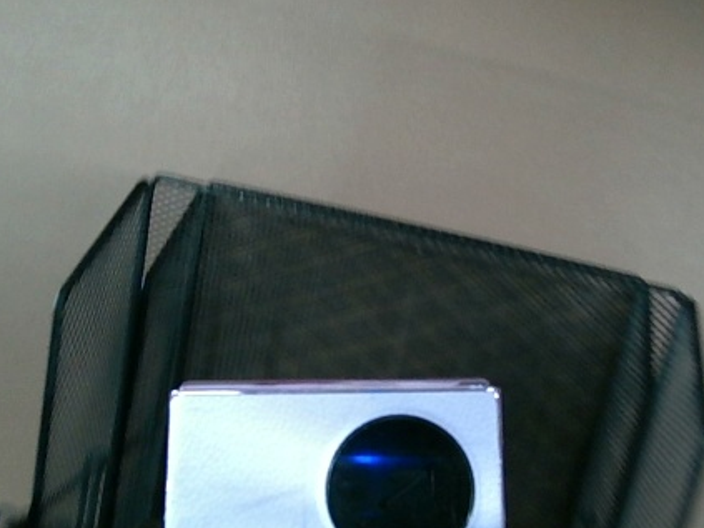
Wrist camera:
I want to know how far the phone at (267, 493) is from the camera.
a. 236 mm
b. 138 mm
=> b
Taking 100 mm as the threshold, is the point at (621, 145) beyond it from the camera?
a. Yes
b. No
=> a
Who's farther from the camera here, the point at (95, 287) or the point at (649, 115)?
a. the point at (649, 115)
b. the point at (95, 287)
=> a
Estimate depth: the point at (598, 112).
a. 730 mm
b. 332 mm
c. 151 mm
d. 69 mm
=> b
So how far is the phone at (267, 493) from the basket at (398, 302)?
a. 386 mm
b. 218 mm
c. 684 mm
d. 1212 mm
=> b
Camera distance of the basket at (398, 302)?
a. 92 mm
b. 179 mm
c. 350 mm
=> c
